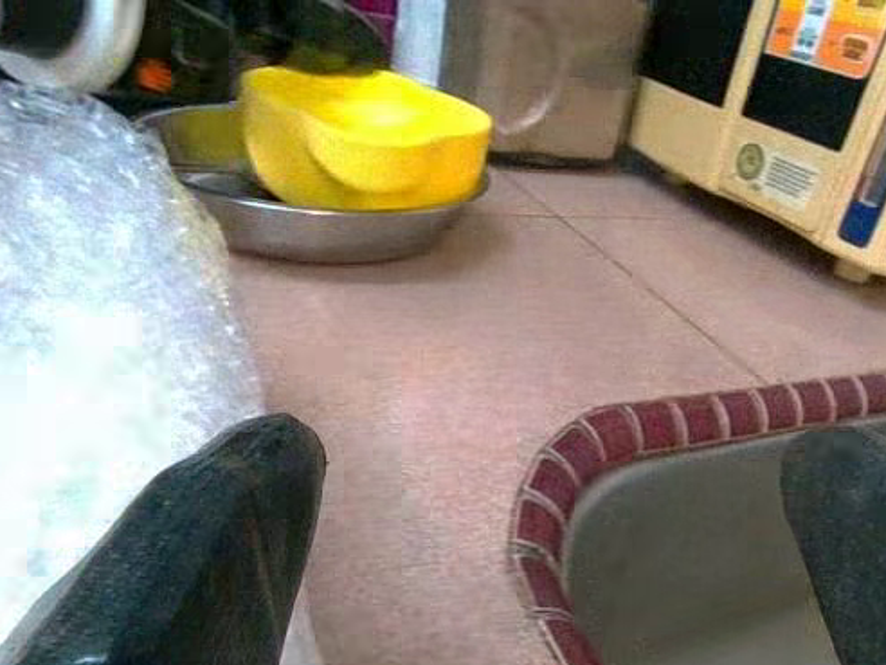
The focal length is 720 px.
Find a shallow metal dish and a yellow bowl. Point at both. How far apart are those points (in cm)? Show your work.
Shallow metal dish: pixel (271, 233), depth ≈ 28.0 cm
Yellow bowl: pixel (339, 143), depth ≈ 26.0 cm
Gap in the image plane ≈ 4.2 cm
Depth gap = 28.0 − 26.0 = 2.0 cm
Straight-line distance = √(gap in the image plane² + depth gap²) = √(4.2² + 2.0²) = 4.7 cm
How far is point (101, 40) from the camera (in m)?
0.203
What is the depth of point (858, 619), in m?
0.080
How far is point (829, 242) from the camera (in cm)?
36.0
